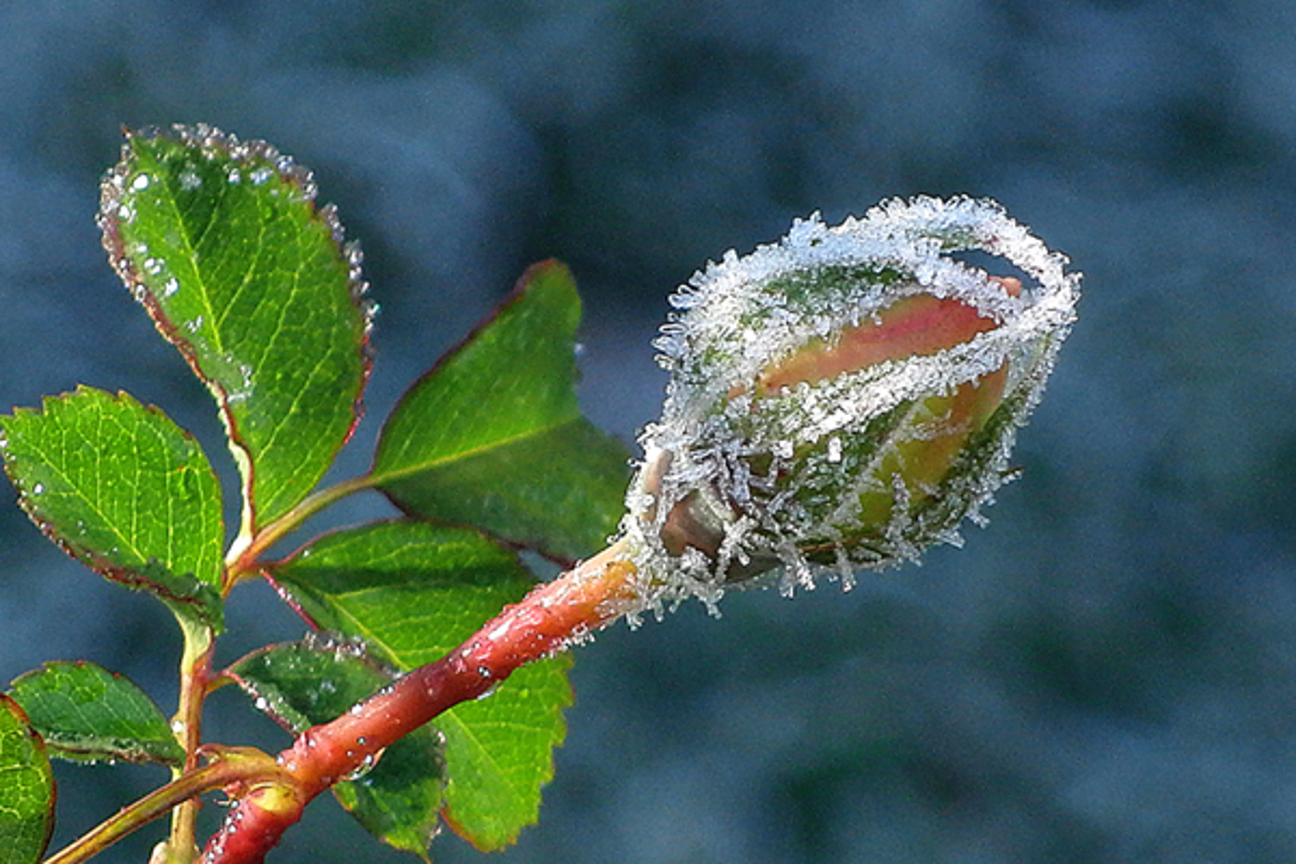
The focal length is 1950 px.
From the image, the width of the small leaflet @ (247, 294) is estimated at 0.01m.
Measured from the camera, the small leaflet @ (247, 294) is 0.10m away.
